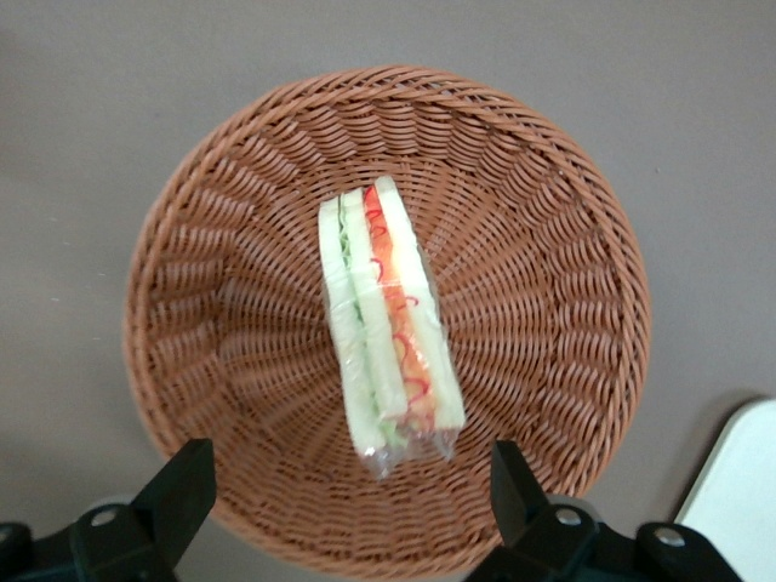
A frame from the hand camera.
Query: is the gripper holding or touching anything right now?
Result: No, nothing gripped
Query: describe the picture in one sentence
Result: A plastic-wrapped sandwich on white bread sits in a round brown woven basket on a grey surface, with two black gripper fingers at the bottom and part of a white object at the lower right.
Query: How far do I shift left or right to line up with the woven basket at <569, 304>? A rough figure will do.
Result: right 123 millimeters
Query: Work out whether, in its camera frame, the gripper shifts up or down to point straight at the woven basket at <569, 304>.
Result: up
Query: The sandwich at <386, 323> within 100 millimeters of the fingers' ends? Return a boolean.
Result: true
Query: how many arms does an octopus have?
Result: An octopus has eight arms.
